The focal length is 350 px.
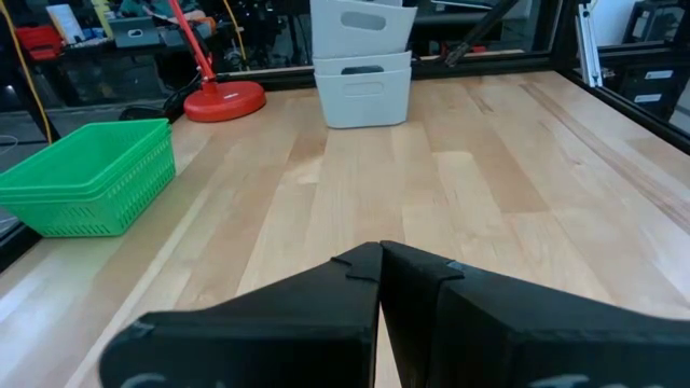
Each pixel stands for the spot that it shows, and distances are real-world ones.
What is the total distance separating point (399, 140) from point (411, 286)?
43.6 centimetres

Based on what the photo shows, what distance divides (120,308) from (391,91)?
0.41 metres

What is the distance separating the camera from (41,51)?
155.2 centimetres

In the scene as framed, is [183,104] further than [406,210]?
Yes

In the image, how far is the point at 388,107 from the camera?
514 millimetres

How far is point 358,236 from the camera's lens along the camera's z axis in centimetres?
34.0

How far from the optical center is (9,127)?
100.21 inches

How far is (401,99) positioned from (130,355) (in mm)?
506

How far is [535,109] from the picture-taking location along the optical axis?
1.816ft

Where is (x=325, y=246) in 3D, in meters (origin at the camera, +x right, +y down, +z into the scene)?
(-0.022, 0.047, 0.335)

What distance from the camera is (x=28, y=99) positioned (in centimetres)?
166.3

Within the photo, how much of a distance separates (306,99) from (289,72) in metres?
0.11

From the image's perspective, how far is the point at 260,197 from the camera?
0.41m

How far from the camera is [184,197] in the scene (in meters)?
0.42

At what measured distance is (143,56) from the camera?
1.65 meters

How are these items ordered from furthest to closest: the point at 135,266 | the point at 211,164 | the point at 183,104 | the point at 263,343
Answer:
the point at 183,104 → the point at 211,164 → the point at 135,266 → the point at 263,343

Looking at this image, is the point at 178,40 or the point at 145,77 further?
the point at 145,77

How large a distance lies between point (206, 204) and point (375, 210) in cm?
19.5

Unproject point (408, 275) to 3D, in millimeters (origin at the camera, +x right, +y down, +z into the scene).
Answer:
(14, 18, 79)

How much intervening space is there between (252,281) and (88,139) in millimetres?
296

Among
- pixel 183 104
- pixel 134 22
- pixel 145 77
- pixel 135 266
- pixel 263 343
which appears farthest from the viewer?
pixel 145 77

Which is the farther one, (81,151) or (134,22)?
(134,22)

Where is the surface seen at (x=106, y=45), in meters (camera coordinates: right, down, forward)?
(-1.080, -0.677, 1.540)
